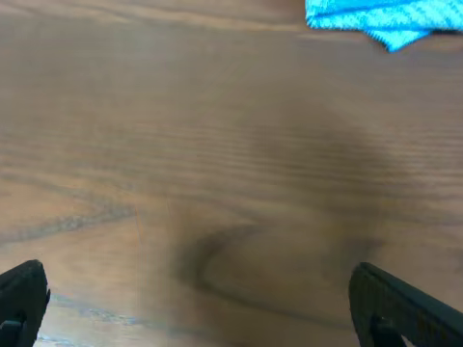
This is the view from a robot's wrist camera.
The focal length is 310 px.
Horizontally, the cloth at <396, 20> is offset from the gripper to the right.
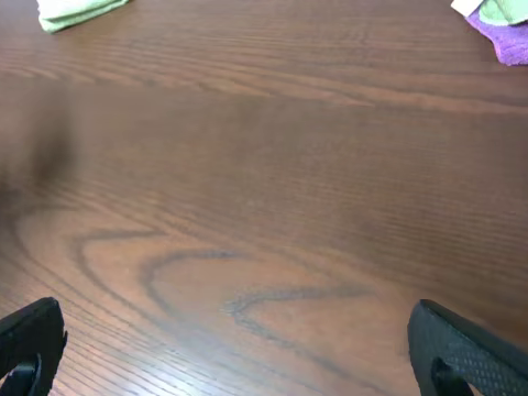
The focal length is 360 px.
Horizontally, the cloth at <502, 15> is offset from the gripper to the right.
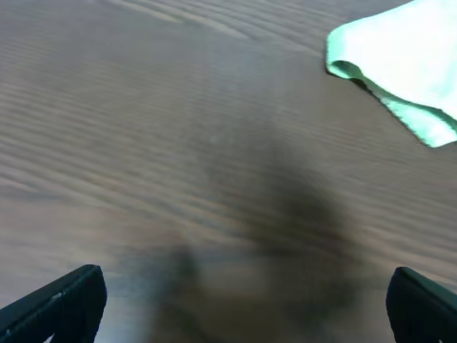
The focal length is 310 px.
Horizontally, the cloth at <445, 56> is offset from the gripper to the right.
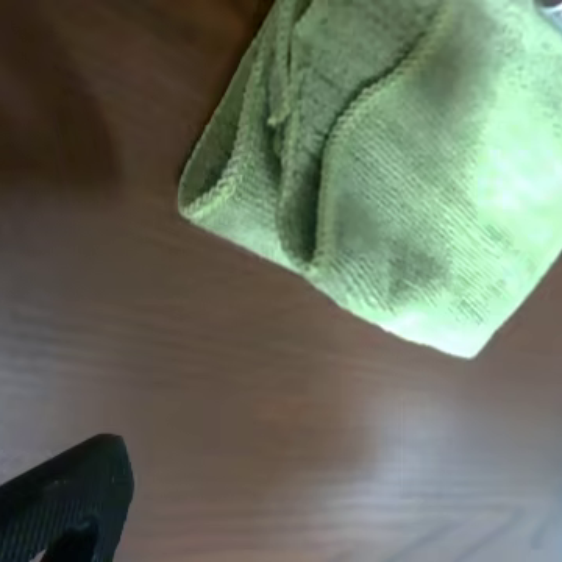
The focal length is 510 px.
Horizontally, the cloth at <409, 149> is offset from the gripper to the right.
